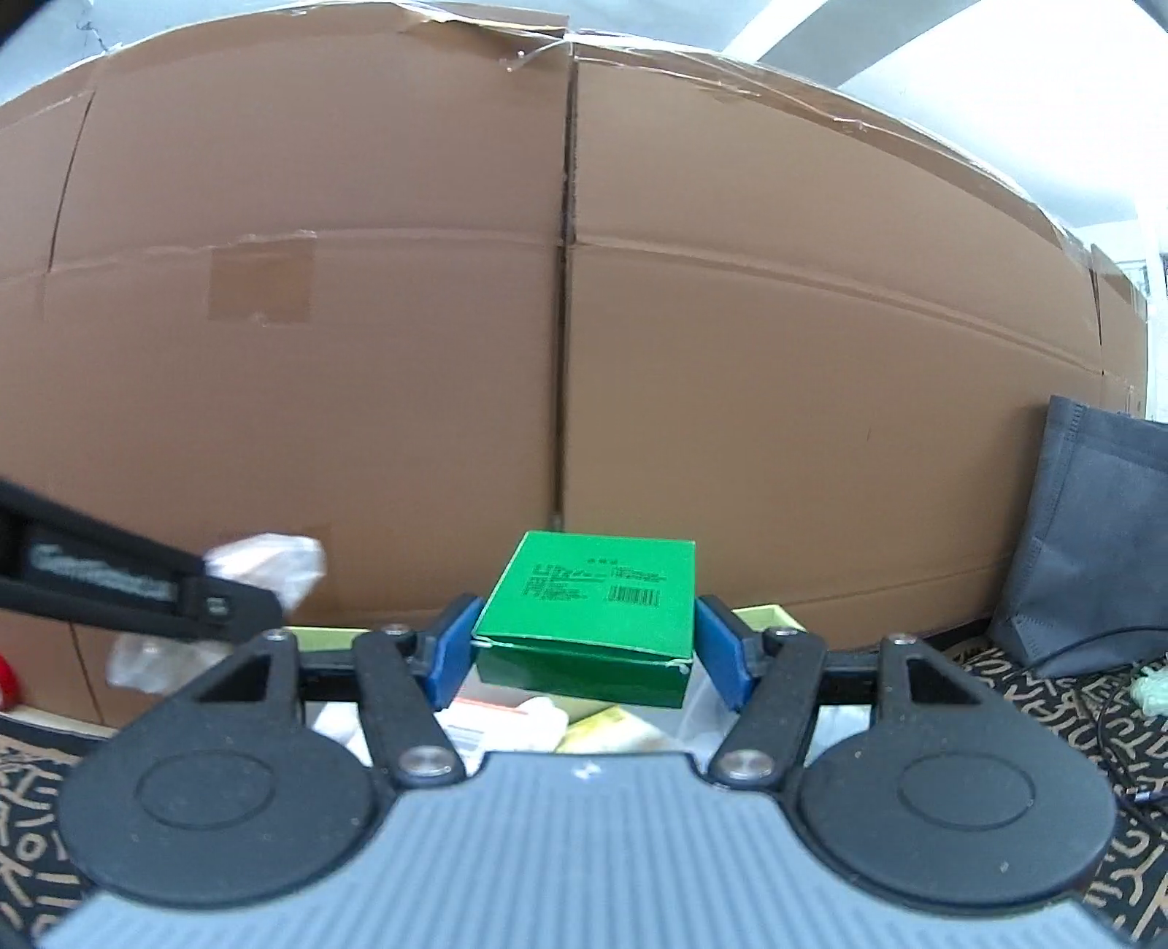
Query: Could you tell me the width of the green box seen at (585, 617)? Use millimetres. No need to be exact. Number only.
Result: 47
